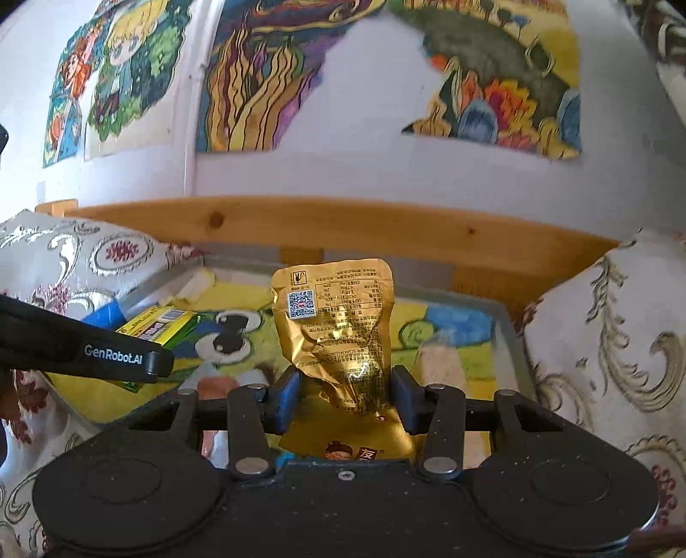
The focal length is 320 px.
[request] I want to know how far the crinkled gold foil pouch at (338, 331) is from the camera.
[reply] Its depth is about 13.9 centimeters.
[request] What's the straight distance from the crinkled gold foil pouch at (338, 331) over to the grey tray at (508, 339)?
[reply] Around 17.4 centimeters, point to point.
[request] At what distance from the camera does the grey tray at (508, 339) appear?
[reply] Roughly 24.2 centimeters.
[request] What distance separates the point at (553, 144) from the camera?
[reply] Close to 30.7 centimeters.
[request] delta depth the point at (530, 386) vs the point at (389, 274)?
[reply] Estimated 2.8 centimeters.
[request] Guess how far the point at (280, 357) is from the lens.
[reply] The depth is 25.5 centimeters.
[request] Please tell me the depth of the point at (490, 130) as seen from the camera.
[reply] Depth: 32.2 centimeters.
[request] the depth at the point at (599, 314)?
[reply] I'd say 18.9 centimeters.
